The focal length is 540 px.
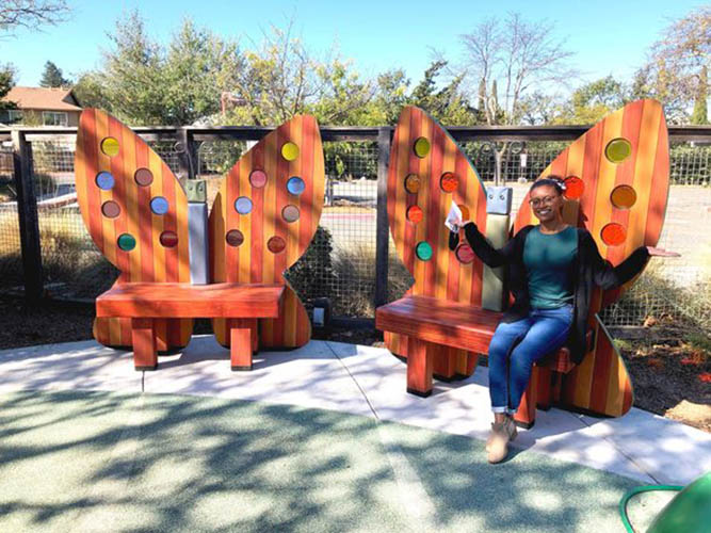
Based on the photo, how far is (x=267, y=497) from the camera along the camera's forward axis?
8.39ft

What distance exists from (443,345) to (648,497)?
168 centimetres

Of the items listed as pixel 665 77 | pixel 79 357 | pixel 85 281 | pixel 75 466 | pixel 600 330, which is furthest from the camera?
pixel 665 77

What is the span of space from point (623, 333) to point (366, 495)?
3.35 meters

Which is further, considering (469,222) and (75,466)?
(469,222)

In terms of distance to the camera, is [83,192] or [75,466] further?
[83,192]

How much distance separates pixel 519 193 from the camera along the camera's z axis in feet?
15.3

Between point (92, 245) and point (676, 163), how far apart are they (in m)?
6.49

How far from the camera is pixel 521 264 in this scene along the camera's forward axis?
335cm

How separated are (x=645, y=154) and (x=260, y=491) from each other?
113 inches

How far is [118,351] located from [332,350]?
5.98ft

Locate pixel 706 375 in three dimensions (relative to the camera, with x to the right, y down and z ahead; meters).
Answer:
(2.73, 0.85, 4.18)

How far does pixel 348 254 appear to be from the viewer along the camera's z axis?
603cm

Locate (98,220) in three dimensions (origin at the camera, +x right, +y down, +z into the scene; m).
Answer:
(-2.14, -0.39, 4.47)

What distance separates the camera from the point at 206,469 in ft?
9.17

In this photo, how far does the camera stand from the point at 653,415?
11.6 ft

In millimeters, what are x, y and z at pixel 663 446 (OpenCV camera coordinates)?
(1778, 1037, 3100)

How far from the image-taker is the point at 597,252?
313 cm

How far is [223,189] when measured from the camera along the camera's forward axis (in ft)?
14.7

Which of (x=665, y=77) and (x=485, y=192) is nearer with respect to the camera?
(x=485, y=192)

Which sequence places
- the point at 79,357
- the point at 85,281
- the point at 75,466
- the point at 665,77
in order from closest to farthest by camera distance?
1. the point at 75,466
2. the point at 79,357
3. the point at 85,281
4. the point at 665,77

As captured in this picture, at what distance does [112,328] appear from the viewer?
455 cm

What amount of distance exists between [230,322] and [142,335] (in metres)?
0.67
